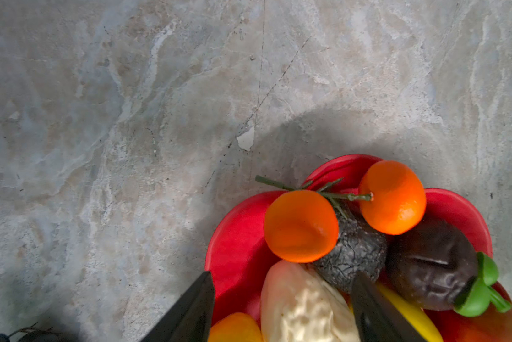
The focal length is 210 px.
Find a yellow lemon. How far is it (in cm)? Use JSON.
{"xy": [236, 329], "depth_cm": 14.7}
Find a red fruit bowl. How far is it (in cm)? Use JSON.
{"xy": [241, 259], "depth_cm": 15.8}
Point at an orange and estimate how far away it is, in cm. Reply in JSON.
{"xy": [394, 211], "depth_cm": 12.3}
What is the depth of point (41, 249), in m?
0.184
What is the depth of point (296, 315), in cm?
13.5
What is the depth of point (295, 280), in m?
0.147
